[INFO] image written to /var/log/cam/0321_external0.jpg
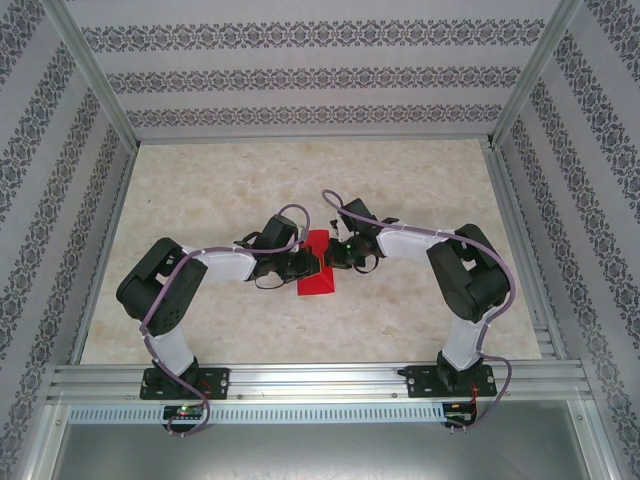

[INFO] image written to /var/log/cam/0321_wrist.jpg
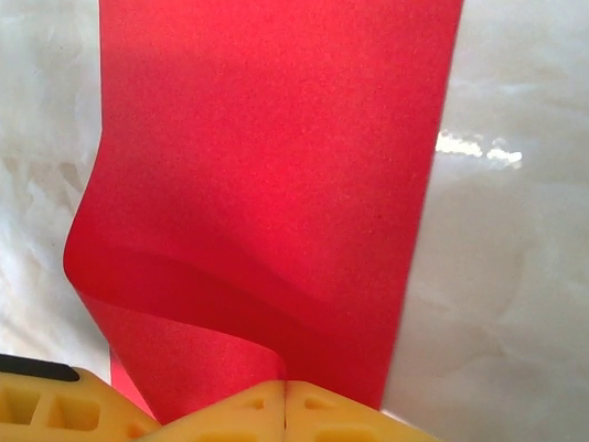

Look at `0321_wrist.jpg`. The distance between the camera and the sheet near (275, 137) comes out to 9.6 cm.
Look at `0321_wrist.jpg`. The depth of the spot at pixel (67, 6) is 12.4 cm.
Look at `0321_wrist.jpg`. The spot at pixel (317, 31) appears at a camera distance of 8.8 cm.
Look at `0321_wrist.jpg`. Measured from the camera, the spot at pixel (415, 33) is 7.9 cm away.
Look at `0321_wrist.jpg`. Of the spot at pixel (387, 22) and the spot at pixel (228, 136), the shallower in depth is the spot at pixel (387, 22).
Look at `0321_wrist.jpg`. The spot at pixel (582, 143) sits 6.9 cm from the camera.
